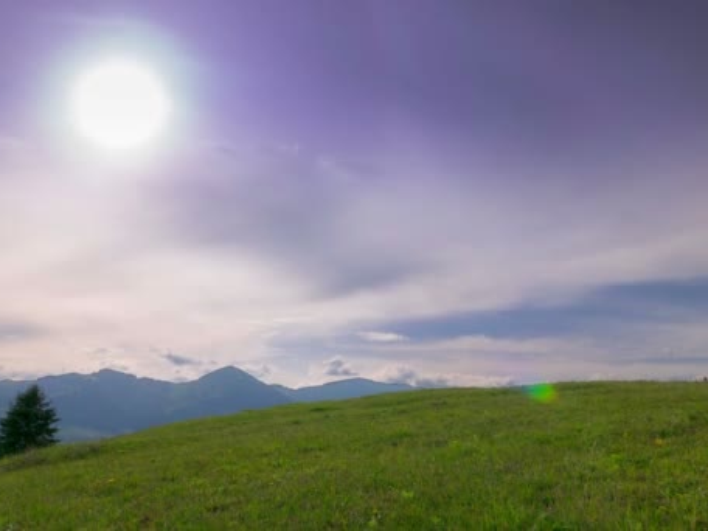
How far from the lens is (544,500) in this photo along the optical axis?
409 inches

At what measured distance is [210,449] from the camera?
25.2 m

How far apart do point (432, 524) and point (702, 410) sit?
1442 cm

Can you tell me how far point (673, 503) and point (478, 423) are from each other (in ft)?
47.4

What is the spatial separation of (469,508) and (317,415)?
28927 millimetres

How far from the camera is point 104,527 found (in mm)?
12986

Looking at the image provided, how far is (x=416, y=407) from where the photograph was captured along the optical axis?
115ft

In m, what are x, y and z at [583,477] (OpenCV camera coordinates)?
(5.48, 5.09, 11.82)

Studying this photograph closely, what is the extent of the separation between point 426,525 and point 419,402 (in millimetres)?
28089

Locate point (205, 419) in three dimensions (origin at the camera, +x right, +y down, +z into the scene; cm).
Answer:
(-1356, 1429, 4677)

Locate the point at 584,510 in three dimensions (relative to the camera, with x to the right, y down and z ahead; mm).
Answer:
(4348, 4623, 9308)

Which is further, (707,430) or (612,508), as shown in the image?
(707,430)

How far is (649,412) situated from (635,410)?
4.50 ft

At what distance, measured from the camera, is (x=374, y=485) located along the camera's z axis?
13491mm

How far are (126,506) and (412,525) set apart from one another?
9304 millimetres

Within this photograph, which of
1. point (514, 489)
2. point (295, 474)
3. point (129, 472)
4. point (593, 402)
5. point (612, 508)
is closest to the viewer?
point (612, 508)

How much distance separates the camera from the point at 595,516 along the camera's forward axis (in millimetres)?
8939

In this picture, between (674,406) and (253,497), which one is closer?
(253,497)

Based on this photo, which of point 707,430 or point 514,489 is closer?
point 514,489

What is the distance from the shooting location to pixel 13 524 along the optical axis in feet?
48.8

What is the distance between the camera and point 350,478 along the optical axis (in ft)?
47.4

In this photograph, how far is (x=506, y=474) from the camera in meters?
12.8

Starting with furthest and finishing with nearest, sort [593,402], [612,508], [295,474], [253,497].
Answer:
[593,402]
[295,474]
[253,497]
[612,508]
